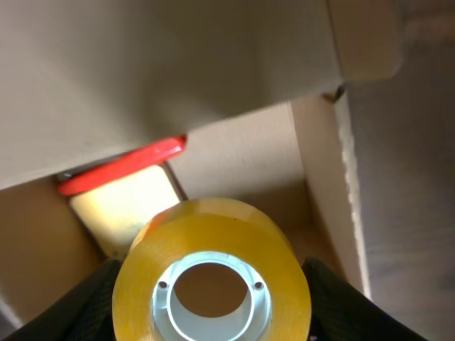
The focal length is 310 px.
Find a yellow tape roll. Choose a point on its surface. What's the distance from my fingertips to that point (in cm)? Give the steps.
Where the fingertips would meet: pixel (206, 282), depth ≈ 9.5 cm
Yellow tape roll: pixel (213, 231), depth ≈ 7.9 cm
Forward = object depth - fingertip depth = 7.9 - 9.5 = -1.6 cm
Right of the fingertips ≈ 0.2 cm
Down from the fingertips ≈ -1.9 cm
Straight-line distance = sqrt(forward^2 + right^2 + down^2) = sqrt((-1.6)^2 + 0.2^2 + (-1.9)^2) = 2.5 cm
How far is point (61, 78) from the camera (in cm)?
12.1
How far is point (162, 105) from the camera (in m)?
0.121
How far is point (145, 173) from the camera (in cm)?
23.2
